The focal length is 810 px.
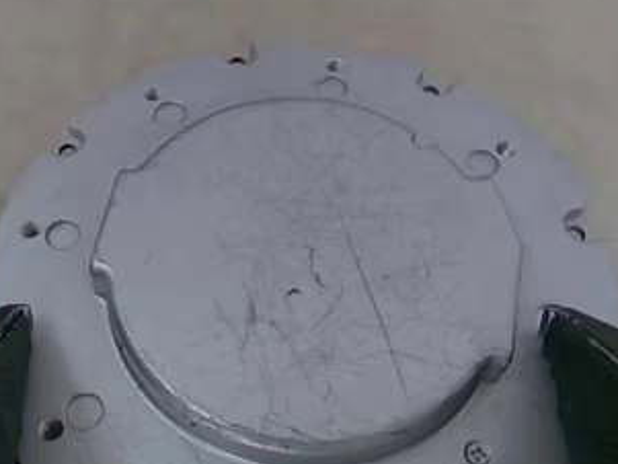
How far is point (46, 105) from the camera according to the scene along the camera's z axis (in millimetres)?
162

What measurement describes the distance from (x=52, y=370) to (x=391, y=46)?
0.360ft

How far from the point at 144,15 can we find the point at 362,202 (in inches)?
3.53

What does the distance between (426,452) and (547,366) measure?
0.020 metres

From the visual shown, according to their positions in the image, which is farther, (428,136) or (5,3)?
(5,3)

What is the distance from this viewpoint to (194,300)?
0.100m

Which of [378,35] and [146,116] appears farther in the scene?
[378,35]

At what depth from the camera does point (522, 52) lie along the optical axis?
178 millimetres

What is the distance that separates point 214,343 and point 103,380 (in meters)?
0.015

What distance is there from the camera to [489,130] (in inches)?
4.97

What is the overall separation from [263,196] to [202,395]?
0.030 metres

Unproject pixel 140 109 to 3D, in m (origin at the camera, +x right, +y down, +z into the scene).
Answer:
(-0.025, -0.019, 0.120)

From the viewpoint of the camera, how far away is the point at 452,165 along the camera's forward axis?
11.6cm

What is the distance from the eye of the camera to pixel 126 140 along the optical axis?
0.117 m

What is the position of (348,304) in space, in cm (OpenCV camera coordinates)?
(0.5, 0.9, 10.2)

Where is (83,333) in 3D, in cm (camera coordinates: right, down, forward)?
(-2.9, 1.3, 10.1)

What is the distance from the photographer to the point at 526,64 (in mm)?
177

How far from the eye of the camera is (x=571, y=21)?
184 millimetres

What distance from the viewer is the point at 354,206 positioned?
110 millimetres

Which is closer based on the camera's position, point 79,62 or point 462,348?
point 462,348
